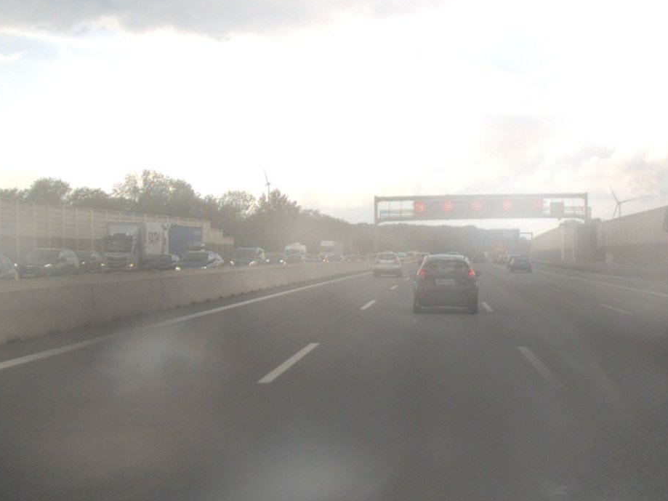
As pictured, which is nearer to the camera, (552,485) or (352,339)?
(552,485)

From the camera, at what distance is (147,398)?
1238 cm

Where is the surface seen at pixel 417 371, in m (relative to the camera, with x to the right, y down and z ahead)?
(1.06, 1.46, 14.84)

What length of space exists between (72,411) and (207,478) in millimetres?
3627

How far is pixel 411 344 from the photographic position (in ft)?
64.0

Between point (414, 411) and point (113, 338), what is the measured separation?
10355 millimetres

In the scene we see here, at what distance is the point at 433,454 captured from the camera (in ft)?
29.4

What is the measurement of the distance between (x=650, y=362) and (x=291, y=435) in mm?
8084

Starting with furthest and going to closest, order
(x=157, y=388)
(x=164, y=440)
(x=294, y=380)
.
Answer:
(x=294, y=380), (x=157, y=388), (x=164, y=440)

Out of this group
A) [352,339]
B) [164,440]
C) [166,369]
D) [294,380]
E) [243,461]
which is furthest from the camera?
[352,339]

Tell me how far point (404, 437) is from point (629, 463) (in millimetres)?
2065

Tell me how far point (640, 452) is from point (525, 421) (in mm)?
1887

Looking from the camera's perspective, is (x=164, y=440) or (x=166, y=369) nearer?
(x=164, y=440)

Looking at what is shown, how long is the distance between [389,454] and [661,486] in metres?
2.17

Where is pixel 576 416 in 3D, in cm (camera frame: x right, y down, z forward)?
(227, 149, 1088)

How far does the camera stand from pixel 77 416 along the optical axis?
11002mm

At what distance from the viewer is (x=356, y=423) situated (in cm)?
1066

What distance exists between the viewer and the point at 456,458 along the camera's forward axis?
8.68m

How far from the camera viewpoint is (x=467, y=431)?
992 centimetres

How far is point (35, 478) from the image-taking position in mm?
8106

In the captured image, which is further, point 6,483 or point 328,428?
point 328,428

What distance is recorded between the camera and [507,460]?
8801mm

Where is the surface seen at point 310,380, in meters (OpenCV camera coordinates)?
(-0.28, 1.47, 14.08)
